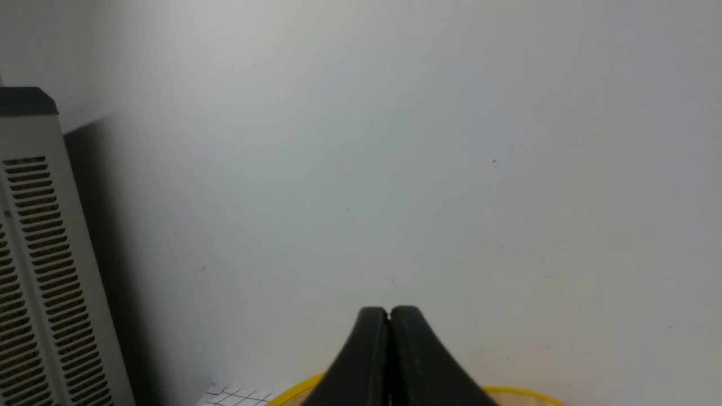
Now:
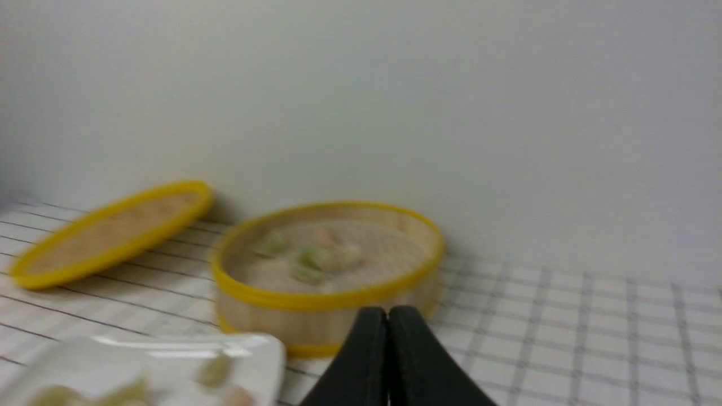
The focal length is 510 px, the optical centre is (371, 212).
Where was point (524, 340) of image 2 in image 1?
out of view
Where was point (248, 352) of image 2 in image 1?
out of view
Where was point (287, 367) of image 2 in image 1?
out of view
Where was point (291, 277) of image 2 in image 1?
out of view
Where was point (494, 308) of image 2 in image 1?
out of view
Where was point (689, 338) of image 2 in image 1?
out of view
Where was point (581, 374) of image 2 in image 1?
out of view
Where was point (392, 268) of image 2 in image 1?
out of view
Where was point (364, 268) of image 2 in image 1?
out of view
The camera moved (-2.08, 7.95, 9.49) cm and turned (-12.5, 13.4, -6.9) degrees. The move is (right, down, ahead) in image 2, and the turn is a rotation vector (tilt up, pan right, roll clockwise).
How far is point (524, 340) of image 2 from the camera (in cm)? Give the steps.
Same point in image 1: out of view, so can't triangulate
Depth by eye ≈ 50.7 cm
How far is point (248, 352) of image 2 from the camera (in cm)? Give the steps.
Same point in image 1: out of view, so can't triangulate
Depth by eye ≈ 46.6 cm
